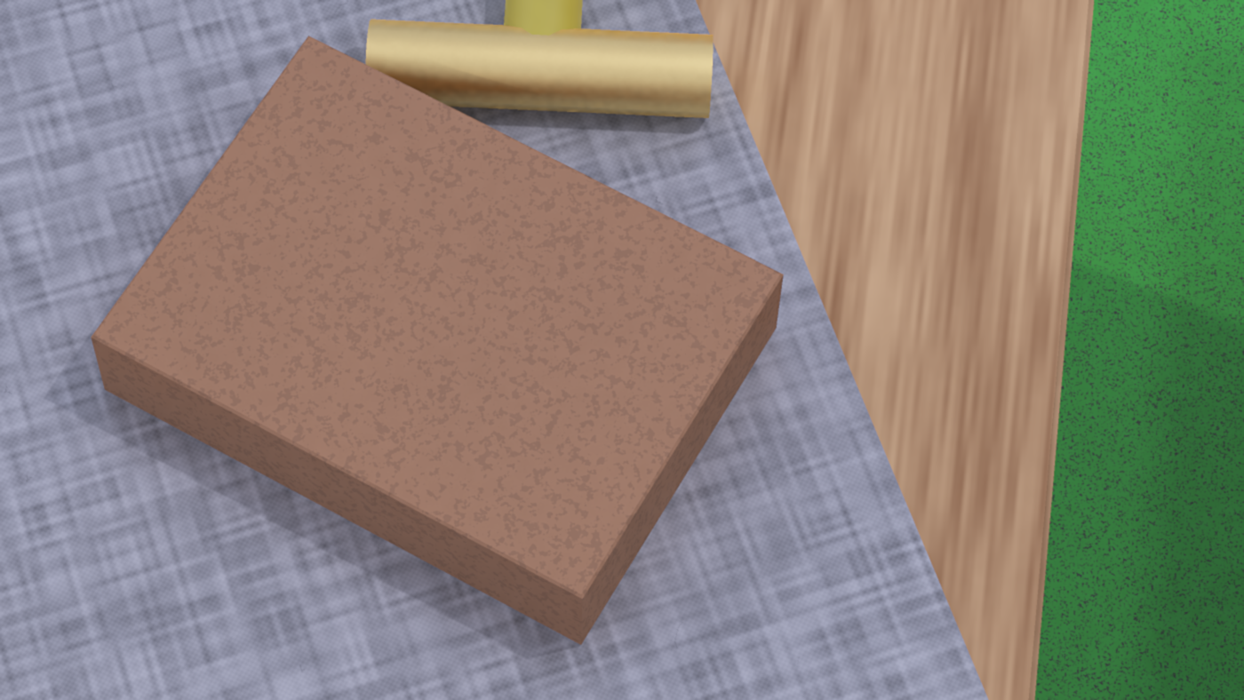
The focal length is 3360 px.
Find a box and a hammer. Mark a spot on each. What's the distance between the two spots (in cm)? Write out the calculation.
Box: pixel (441, 336), depth ~ 100.8 cm
Hammer: pixel (547, 63), depth ~ 106.7 cm
Offset across the image ~ 9.2 cm
Depth offset = 106.7 - 100.8 = 5.9 cm
Total distance = sqrt(offset across the image**2 + depth offset**2) = sqrt(9.2**2 + 5.9**2) = 10.9 cm
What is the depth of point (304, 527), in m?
1.02
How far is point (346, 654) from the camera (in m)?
1.00
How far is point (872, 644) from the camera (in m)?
1.01
